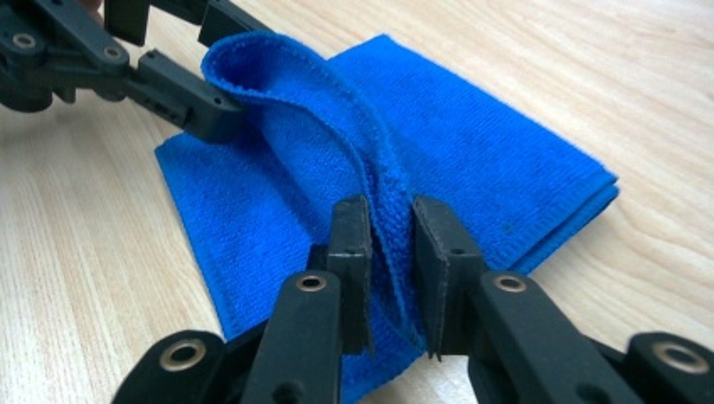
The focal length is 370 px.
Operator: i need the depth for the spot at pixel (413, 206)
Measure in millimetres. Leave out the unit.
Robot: 98
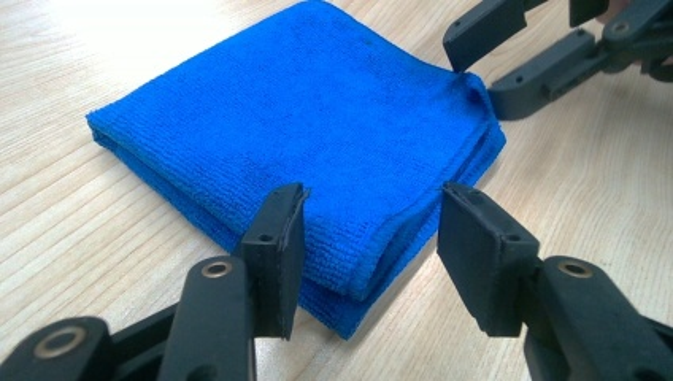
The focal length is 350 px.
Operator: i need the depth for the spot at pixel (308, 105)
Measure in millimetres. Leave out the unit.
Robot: 172
